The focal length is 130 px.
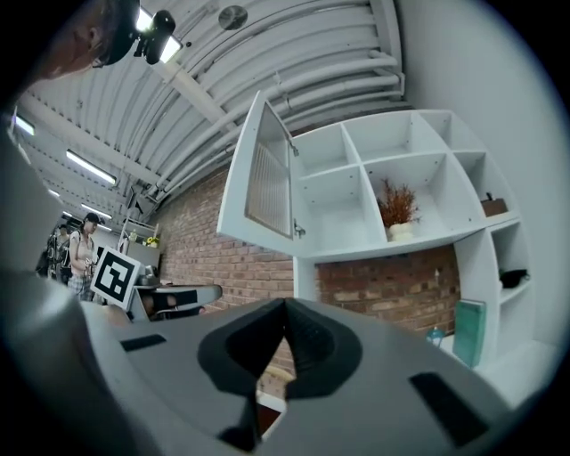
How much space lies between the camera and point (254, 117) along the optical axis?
349mm

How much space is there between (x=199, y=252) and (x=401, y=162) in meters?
1.598

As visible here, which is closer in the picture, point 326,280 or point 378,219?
point 378,219

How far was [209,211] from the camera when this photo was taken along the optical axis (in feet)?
4.341

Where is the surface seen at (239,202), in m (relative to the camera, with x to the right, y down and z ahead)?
(-0.088, -0.052, 0.246)

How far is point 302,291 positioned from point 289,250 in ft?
0.570

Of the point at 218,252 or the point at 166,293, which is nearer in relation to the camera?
the point at 166,293

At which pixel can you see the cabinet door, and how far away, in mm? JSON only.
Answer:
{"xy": [263, 173], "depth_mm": 342}

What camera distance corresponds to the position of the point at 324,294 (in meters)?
0.636

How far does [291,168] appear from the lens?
54.9 cm

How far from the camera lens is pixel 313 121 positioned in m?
1.095

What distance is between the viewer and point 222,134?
136.0 centimetres

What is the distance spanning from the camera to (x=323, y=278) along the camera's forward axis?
0.662 meters

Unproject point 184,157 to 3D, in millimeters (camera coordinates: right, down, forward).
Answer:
(-1259, -909, 1329)

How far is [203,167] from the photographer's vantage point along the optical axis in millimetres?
1475

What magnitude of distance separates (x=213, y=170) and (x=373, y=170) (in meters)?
1.878

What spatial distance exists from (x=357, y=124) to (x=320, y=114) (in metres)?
0.757

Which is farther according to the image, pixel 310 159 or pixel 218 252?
pixel 218 252
